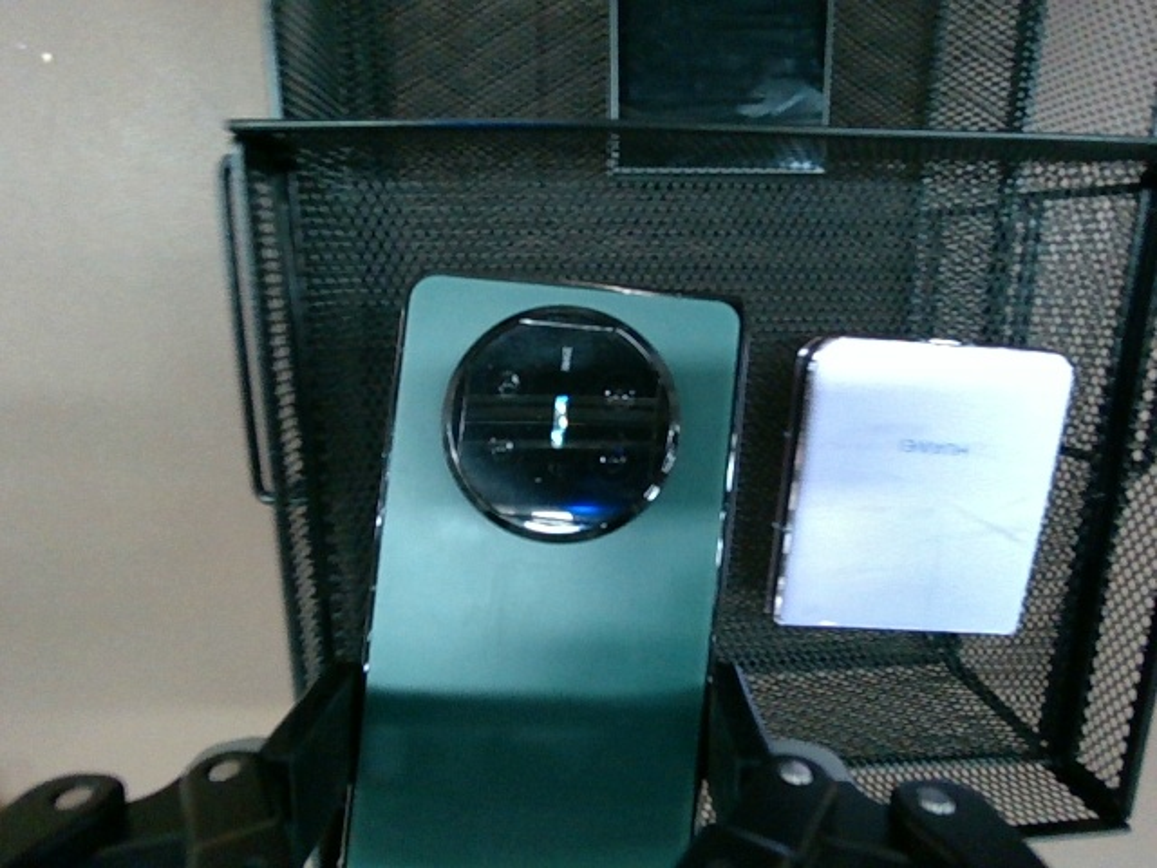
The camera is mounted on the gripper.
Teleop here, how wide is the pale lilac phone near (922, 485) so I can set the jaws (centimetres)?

8

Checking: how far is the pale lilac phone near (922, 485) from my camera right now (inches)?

8

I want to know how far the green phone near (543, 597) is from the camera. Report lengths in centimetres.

14

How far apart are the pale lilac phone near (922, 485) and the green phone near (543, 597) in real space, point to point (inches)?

5

